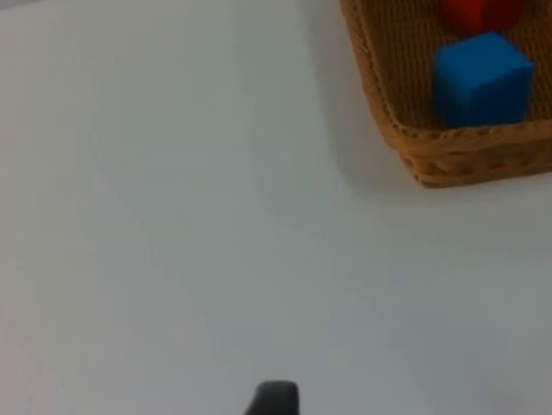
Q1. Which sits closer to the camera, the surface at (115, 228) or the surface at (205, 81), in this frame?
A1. Of the surface at (115, 228) and the surface at (205, 81), the lower depth value goes to the surface at (115, 228).

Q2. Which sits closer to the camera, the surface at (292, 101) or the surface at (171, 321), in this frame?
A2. Of the surface at (292, 101) and the surface at (171, 321), the lower depth value goes to the surface at (171, 321).

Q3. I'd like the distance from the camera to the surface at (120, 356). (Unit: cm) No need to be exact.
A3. The camera is separated from the surface at (120, 356) by 46 cm.

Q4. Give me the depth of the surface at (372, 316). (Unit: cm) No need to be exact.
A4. As far as I can tell, the surface at (372, 316) is 46 cm from the camera.

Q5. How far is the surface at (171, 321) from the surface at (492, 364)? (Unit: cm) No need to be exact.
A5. A string stretched from the surface at (171, 321) to the surface at (492, 364) would measure 20 cm.

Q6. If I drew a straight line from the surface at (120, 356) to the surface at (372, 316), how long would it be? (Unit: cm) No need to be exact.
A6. In the real scene, the surface at (120, 356) and the surface at (372, 316) are separated by 15 cm, point to point.

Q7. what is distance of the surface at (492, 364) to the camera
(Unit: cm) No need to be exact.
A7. From the viewpoint of this photo, the surface at (492, 364) is 43 cm away.

